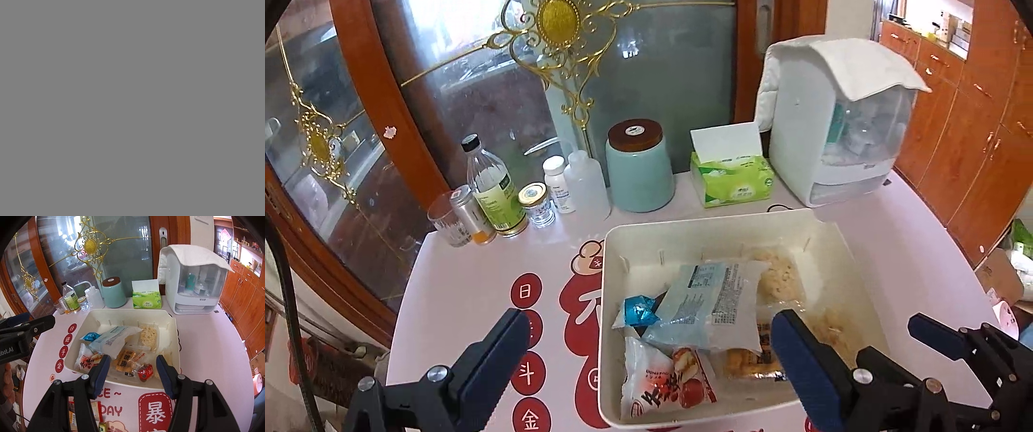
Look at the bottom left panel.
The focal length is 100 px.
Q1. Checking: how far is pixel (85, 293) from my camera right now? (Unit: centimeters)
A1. 52.8 cm from the camera.

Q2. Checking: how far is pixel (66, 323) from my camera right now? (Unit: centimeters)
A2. 48.8 cm from the camera.

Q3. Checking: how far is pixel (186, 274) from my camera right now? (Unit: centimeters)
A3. 28.1 cm from the camera.

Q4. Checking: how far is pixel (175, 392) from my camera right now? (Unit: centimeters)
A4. 6.2 cm from the camera.

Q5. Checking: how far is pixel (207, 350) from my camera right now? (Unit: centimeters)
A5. 30.0 cm from the camera.

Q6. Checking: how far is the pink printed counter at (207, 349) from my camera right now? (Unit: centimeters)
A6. 30.5 cm from the camera.

